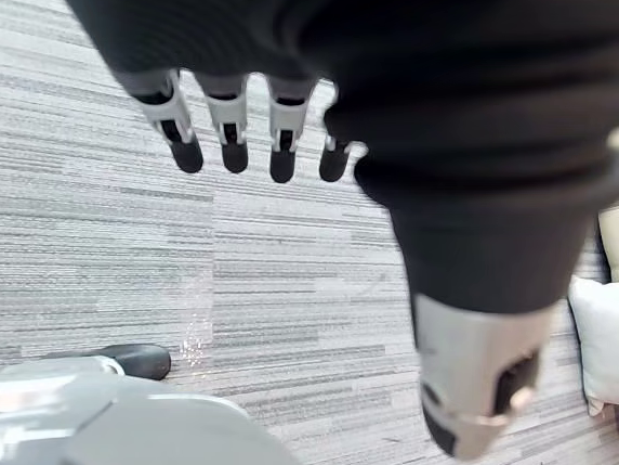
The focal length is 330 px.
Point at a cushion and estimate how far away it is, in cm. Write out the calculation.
Position in the image: (593, 301)
Endpoints: (593, 281), (593, 415)
Size in pixels = 415 - 281 = 134 px
Physical size ≈ 38.7 cm
Depth = focal length · physical size / size in pixels = 330 · 38.7 / 134 = 95.3 cm
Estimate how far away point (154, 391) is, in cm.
19.4
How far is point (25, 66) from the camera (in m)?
0.53
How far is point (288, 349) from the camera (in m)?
0.62
